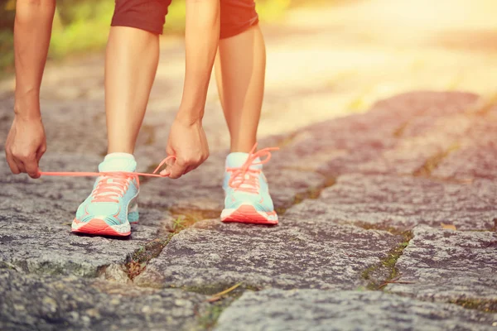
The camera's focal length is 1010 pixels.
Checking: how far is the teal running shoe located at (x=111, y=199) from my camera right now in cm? 177 centimetres
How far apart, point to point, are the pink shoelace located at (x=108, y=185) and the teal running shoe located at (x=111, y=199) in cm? 4 centimetres
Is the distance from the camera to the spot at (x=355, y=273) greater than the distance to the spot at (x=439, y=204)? no
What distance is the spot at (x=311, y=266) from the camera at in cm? 163 centimetres
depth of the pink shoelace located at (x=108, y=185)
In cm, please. 180 centimetres
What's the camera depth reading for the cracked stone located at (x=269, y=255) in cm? 167 centimetres
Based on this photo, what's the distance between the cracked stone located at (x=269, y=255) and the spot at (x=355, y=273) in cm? 15 centimetres
